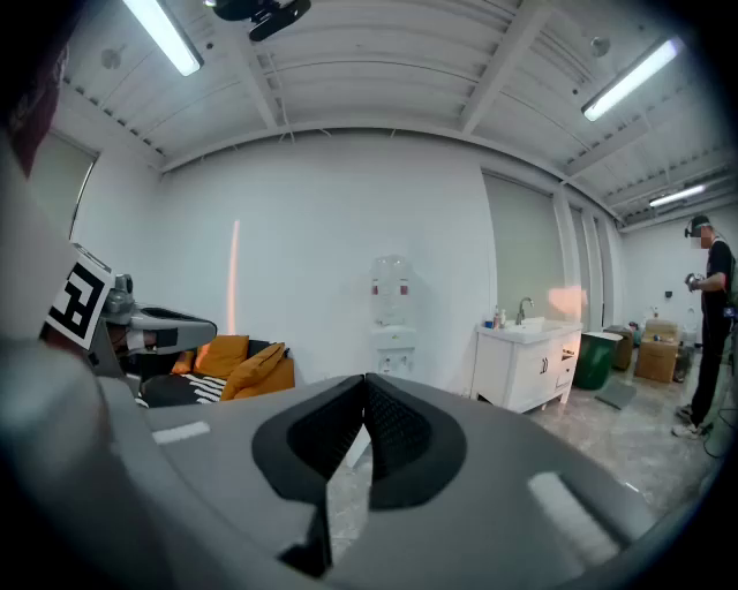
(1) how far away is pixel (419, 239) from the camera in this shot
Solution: Estimated at 152.5 cm.
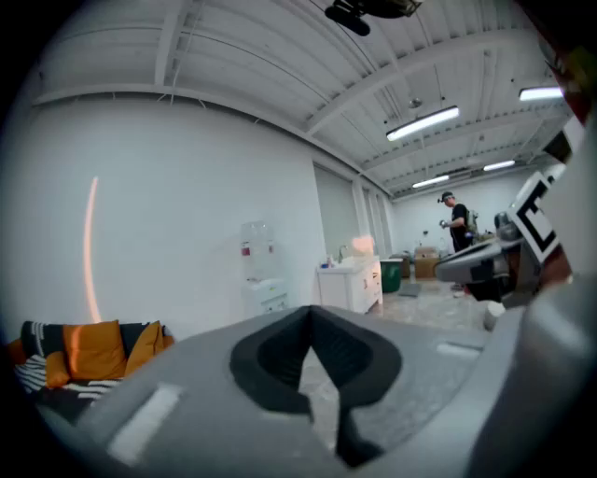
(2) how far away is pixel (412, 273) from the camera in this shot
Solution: Estimated at 321.6 cm.
